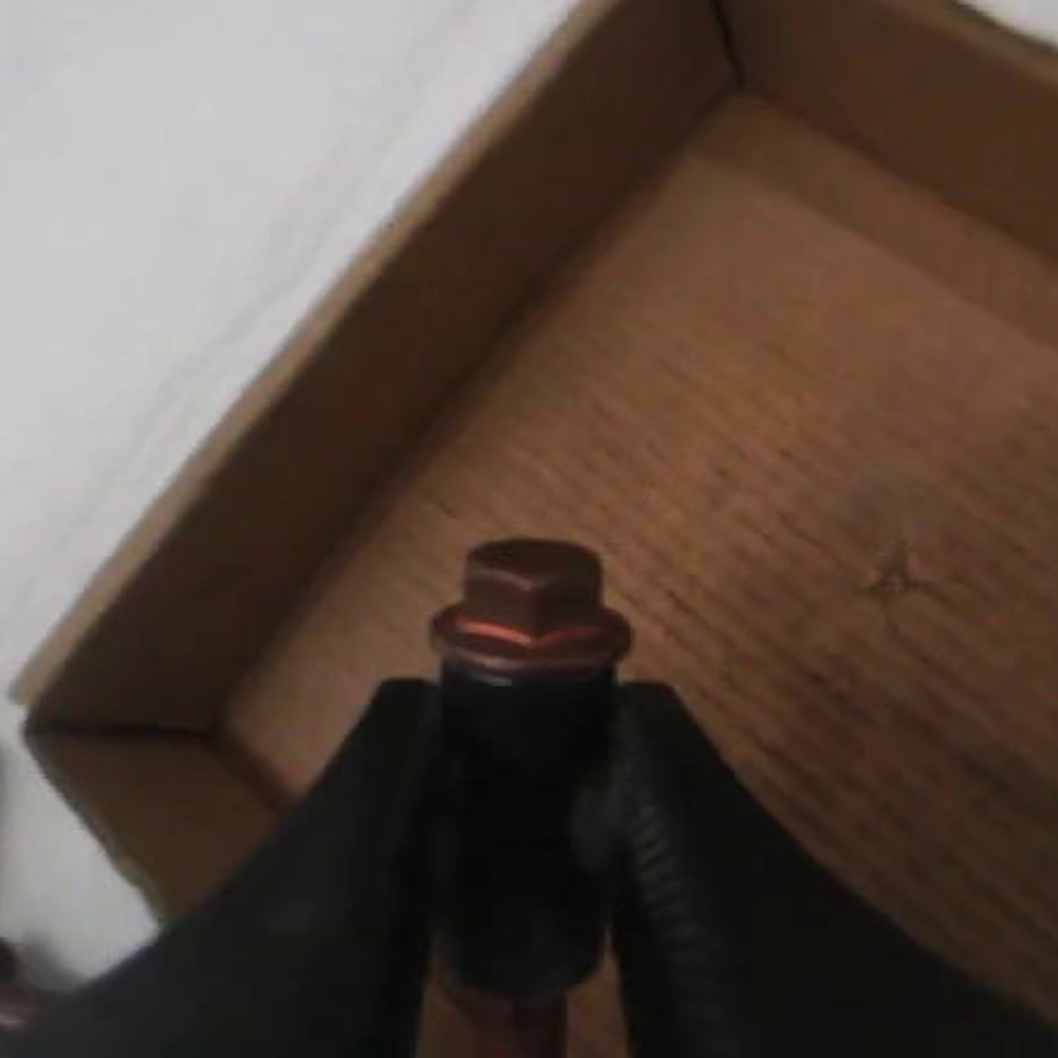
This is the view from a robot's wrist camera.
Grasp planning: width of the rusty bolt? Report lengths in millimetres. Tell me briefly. The rusty bolt: about 16 mm.
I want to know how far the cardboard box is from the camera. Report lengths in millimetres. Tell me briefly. Roughly 176 mm.
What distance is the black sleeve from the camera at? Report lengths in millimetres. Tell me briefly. Approximately 103 mm.
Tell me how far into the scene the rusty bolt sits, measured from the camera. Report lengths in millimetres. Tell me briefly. The depth is 101 mm.
